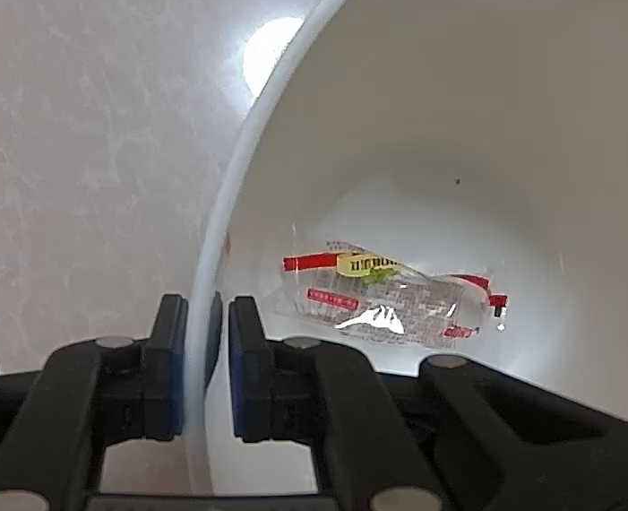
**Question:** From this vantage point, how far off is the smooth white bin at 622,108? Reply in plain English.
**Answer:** It's roughly 0.209 meters from the lens.

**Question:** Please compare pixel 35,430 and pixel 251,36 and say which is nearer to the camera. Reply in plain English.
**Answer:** Pretty sure it's pixel 35,430.

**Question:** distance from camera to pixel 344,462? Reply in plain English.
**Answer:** Roughly 0.076 meters from the viewpoint.

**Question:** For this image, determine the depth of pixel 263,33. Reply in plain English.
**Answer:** I'd say 0.387 meters.

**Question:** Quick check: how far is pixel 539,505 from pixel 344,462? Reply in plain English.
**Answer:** 0.023 meters

